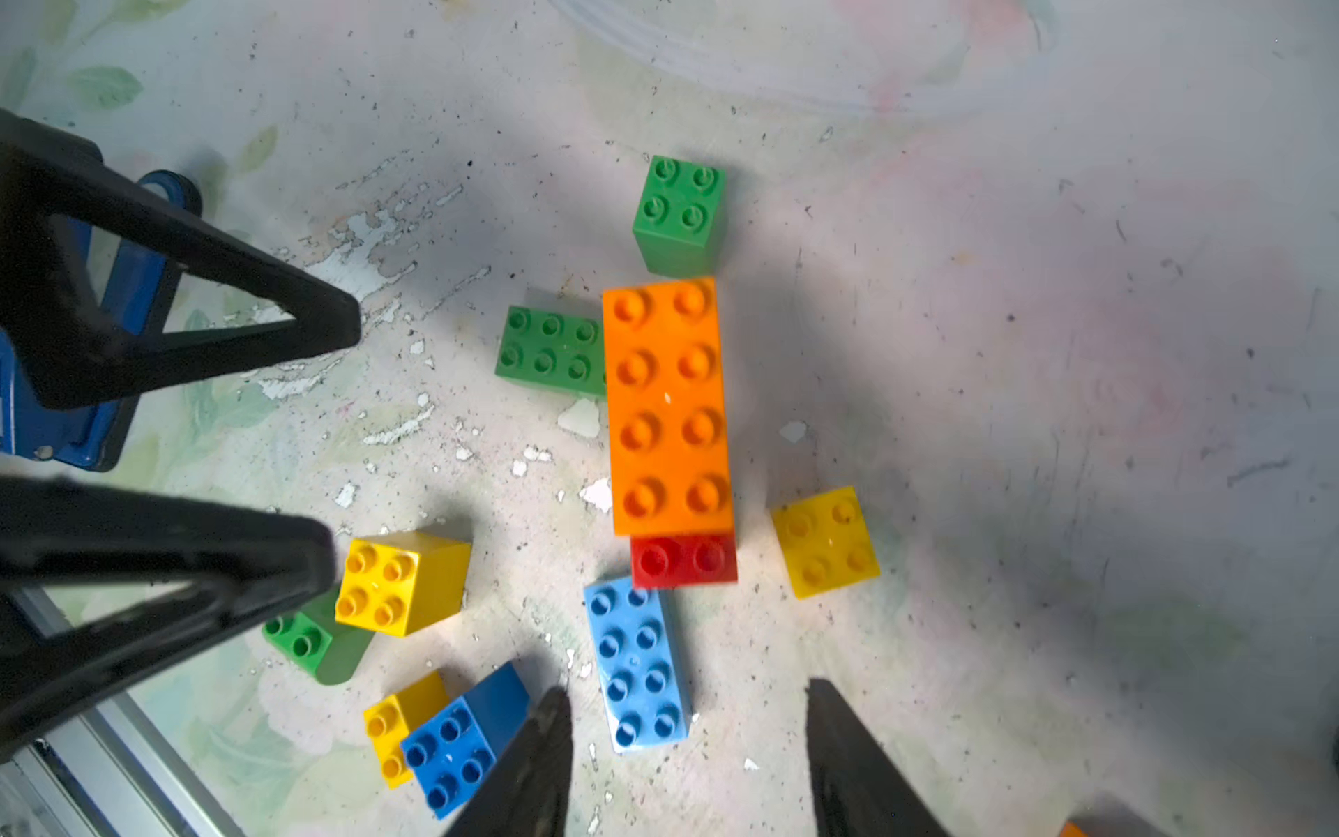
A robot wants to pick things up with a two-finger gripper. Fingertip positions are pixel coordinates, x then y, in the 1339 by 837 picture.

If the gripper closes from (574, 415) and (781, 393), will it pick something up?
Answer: Yes

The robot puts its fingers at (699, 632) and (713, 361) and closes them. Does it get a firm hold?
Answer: No

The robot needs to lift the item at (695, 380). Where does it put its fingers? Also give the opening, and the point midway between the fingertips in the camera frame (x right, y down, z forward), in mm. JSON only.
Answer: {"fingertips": [[596, 428], [759, 413]], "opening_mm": 53, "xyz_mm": [0, -4, 152]}

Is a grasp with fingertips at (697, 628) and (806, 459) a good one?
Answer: No

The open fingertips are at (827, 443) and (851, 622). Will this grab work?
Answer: Yes

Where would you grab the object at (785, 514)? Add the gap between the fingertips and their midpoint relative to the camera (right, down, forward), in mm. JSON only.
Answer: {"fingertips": [[784, 603], [834, 467]], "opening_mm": 58, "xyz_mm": [57, 40, 200]}

